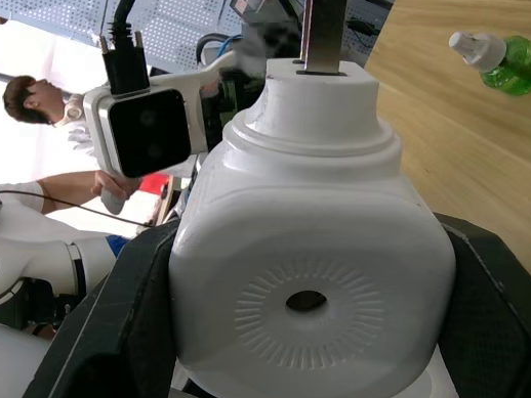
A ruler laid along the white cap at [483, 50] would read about 46 millimetres.
